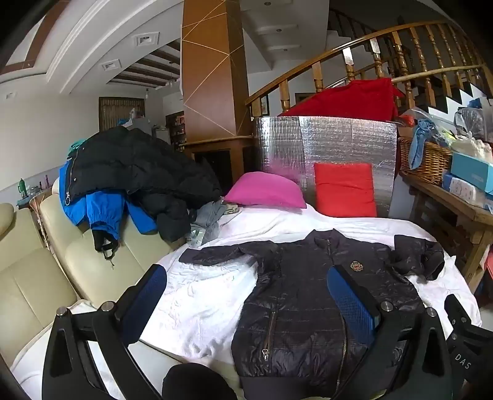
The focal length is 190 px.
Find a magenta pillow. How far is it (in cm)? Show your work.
Pixel: (255, 188)
Opposite edges: (232, 187), (301, 191)
Size in pixels = sqrt((301 - 232)^2 + (191 - 187)^2) = 69 px
Physical size ≈ 36.3 cm
Distance = focal length * physical size / size in pixels = 190 * 36.3 / 69 = 100.0 cm
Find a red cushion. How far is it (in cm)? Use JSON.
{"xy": [343, 186], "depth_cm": 109.0}
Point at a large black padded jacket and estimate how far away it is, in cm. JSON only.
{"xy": [293, 346], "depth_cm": 31.6}
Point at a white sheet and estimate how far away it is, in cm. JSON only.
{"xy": [194, 320], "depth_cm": 44.1}
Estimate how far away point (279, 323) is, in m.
0.377
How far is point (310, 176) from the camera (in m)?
1.273
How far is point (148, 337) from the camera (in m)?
0.381
